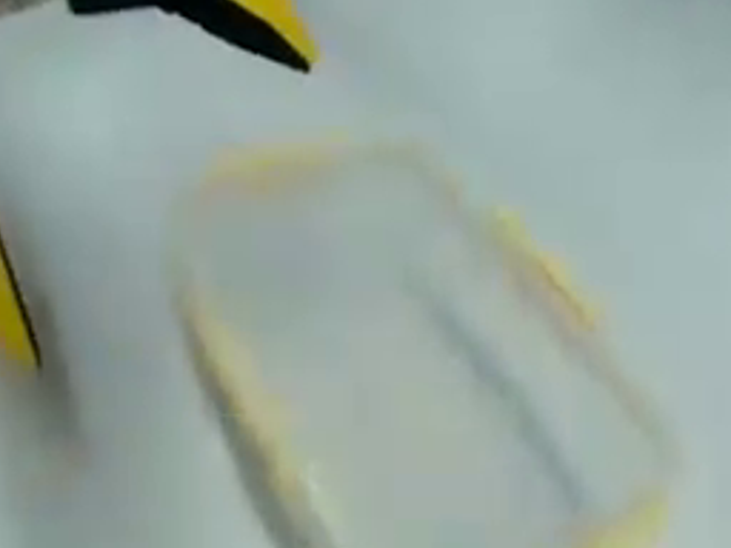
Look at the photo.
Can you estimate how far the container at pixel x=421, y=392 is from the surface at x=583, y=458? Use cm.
7.5 cm.

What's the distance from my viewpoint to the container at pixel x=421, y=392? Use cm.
24.7 cm.

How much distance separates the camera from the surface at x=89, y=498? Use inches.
7.9 in.

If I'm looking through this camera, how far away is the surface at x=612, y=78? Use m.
0.461 m.

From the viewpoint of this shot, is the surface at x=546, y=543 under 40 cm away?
Yes.

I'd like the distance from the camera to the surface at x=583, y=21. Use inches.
21.4 in.

